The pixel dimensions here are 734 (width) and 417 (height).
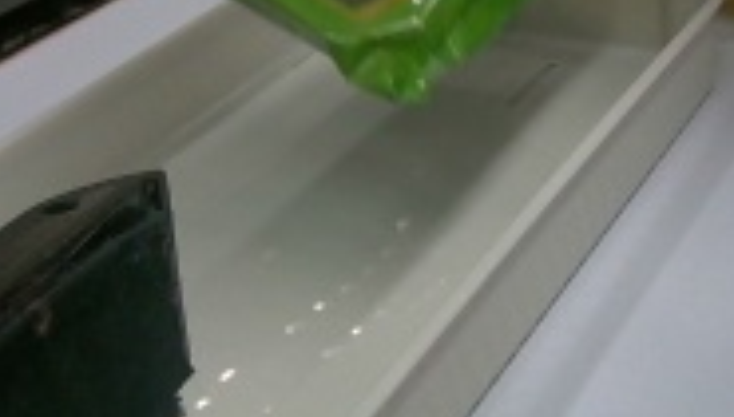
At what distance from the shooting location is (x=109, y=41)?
484mm

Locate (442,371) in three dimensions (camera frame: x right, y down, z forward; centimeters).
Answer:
(1.8, 3.9, 20.6)

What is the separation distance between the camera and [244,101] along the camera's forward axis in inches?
15.13

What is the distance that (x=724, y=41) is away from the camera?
0.33 metres

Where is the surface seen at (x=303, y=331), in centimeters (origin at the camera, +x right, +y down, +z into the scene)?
(-1.7, 3.6, 26.3)

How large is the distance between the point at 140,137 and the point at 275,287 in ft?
0.38

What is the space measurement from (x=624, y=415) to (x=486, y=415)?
36mm

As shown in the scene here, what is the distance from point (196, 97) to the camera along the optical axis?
0.38 metres

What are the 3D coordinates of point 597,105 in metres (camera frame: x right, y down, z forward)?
(0.085, -0.038, 0.310)

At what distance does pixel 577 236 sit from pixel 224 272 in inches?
4.71

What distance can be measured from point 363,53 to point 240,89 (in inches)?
6.83

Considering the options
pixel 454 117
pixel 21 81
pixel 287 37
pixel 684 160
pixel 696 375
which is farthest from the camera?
pixel 21 81

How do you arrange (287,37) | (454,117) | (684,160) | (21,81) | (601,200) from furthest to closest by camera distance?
1. (21,81)
2. (287,37)
3. (454,117)
4. (684,160)
5. (601,200)

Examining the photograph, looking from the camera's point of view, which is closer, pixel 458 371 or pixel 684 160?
pixel 458 371

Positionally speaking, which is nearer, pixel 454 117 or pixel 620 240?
pixel 620 240

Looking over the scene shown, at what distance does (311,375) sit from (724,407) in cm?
11.2

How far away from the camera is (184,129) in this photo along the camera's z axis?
1.224ft

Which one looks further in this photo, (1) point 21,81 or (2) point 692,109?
(1) point 21,81

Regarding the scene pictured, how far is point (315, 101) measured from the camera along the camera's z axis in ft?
1.21

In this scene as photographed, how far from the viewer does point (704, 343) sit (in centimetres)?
21.6

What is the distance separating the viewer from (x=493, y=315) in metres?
0.22

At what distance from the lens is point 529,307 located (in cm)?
23.2

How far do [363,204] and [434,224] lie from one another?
0.03 metres
